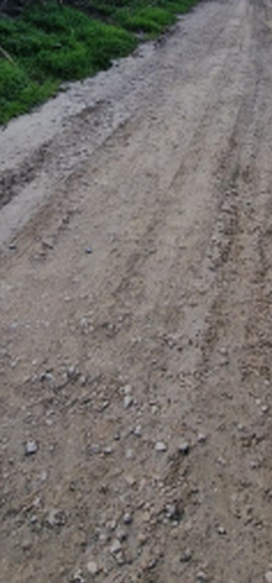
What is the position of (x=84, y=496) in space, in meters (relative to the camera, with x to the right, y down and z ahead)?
(-0.17, 0.67, 2.21)

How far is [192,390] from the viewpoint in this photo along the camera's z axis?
2562 millimetres

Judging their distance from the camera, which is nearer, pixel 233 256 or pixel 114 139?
pixel 233 256

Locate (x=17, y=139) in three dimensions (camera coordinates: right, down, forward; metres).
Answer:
(-1.07, -1.38, 4.95)

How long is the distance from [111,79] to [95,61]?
0.61 metres

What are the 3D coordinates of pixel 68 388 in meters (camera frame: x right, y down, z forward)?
(-0.28, 0.38, 2.61)

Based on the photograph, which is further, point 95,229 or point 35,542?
point 95,229

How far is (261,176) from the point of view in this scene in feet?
14.0

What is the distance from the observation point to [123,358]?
274cm

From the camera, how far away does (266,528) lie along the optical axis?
208 centimetres

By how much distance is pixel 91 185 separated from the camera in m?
4.20

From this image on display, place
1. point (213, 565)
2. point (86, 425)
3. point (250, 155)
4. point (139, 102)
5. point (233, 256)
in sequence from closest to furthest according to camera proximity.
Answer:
point (213, 565) < point (86, 425) < point (233, 256) < point (250, 155) < point (139, 102)

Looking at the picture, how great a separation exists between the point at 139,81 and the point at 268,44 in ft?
12.2

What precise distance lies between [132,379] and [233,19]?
1185 cm

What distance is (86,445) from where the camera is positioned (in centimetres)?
238

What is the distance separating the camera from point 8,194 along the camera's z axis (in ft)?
13.4

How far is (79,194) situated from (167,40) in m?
6.50

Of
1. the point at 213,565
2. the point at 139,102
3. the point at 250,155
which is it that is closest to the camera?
the point at 213,565

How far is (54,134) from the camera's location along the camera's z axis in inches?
199

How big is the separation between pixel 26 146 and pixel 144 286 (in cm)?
230

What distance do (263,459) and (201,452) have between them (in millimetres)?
234

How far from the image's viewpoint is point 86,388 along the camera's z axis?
2.60m
